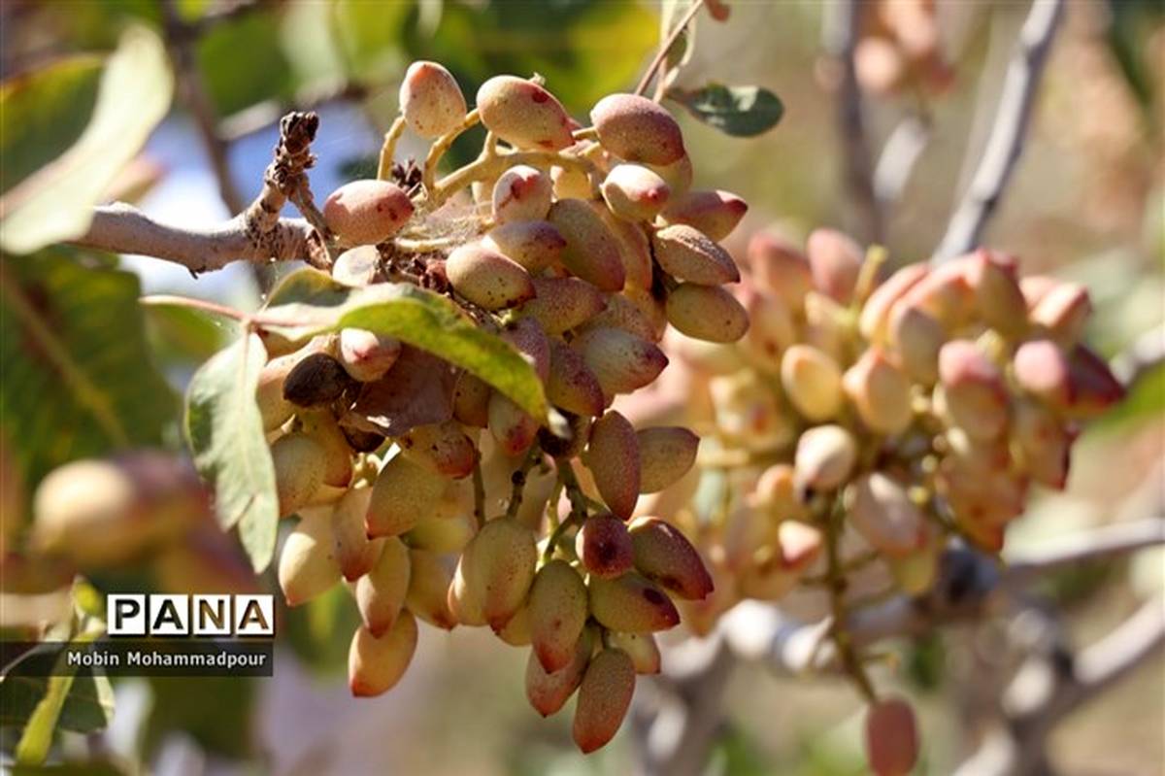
Query: Jaw opening for the pistachio cluster at <472, 449>? I need it in centimetres.
Result: 8.9 cm
Query: What's the real length of the unripe green pistachio at <500, 569>, longest dimension? I need it in centimetres.
Result: 2.3 cm
Query: What's the unripe green pistachio at <500, 569>'s width? I need it in centimetres.
Result: 1.6 cm
